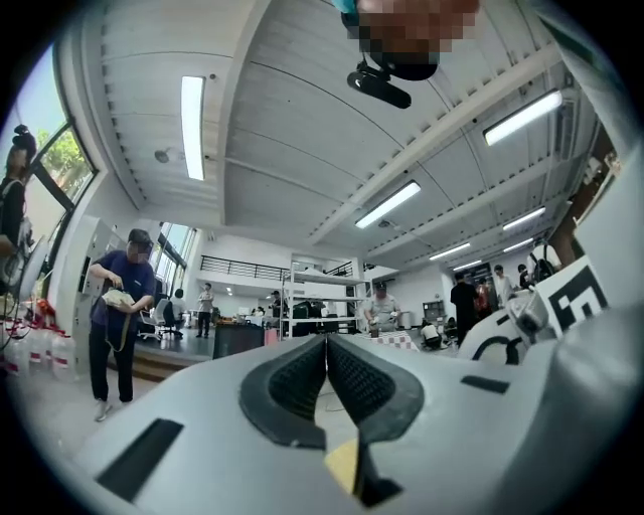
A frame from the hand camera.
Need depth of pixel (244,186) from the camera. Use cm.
202 centimetres
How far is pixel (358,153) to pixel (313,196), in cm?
98 centimetres
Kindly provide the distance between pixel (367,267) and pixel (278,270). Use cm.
412 centimetres
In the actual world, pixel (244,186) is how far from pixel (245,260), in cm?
526 centimetres
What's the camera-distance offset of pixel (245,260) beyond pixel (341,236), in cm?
293 centimetres
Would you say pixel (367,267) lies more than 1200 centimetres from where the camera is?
no
